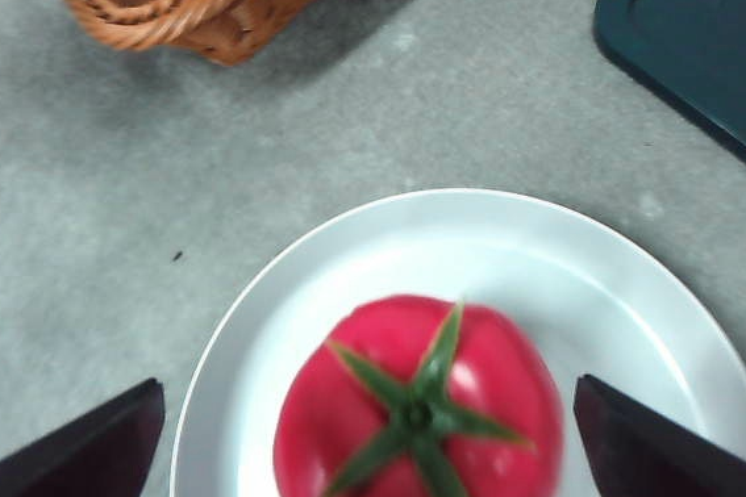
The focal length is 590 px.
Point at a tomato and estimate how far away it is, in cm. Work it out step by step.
Position in the image: (419, 435)
Edge pixels: (276, 433), (561, 433)
Apparent span = 561 - 276 = 285 px
Real span ≈ 7.3 cm
Distance from the camera = focal length · real span / apparent span = 590 · 7.3 / 285 = 15.1 cm
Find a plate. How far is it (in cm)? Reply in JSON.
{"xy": [600, 307], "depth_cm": 20.0}
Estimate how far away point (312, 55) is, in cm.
27.3
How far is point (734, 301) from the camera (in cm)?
19.5
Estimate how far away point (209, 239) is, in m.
0.256
